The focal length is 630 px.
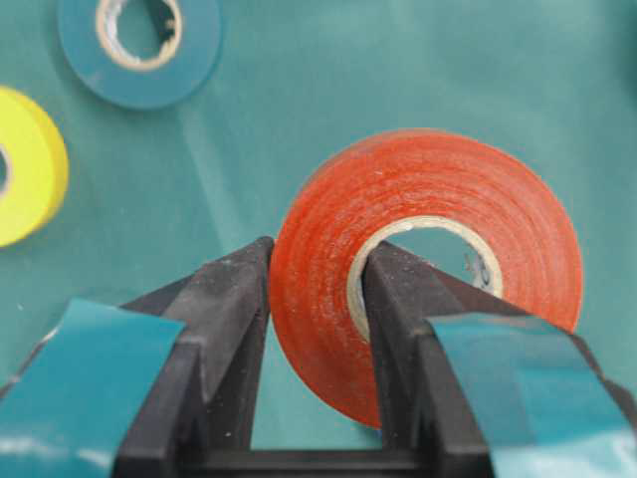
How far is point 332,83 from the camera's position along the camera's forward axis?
0.997 ft

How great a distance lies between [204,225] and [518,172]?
21.9 centimetres

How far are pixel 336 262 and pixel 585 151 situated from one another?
234mm

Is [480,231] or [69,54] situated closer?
[480,231]

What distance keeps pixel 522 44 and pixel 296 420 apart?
0.731 feet

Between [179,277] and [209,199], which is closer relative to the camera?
[179,277]

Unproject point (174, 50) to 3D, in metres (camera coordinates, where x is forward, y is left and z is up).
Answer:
(0.284, 0.061, 0.082)

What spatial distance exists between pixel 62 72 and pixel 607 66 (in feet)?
0.86

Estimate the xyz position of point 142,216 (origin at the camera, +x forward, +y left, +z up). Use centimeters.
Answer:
(31.7, 8.4, 0.9)

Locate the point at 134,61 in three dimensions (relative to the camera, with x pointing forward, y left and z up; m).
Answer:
(0.287, 0.080, 0.078)

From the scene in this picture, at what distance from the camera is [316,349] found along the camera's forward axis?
12.8cm

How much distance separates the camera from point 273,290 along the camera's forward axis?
124 millimetres

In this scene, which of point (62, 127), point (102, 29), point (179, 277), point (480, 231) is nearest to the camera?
point (480, 231)

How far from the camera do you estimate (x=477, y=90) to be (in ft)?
1.00

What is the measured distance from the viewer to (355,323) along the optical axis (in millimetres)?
126

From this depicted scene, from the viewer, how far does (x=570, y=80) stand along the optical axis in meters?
0.30

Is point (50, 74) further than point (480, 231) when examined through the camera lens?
Yes

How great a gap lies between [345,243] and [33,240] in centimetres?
24.7

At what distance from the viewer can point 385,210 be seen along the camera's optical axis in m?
0.12

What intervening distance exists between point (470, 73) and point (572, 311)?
218mm

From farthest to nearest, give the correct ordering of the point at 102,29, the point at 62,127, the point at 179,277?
the point at 62,127 > the point at 102,29 > the point at 179,277

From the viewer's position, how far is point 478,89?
30.5 centimetres

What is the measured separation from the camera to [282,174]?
313 millimetres
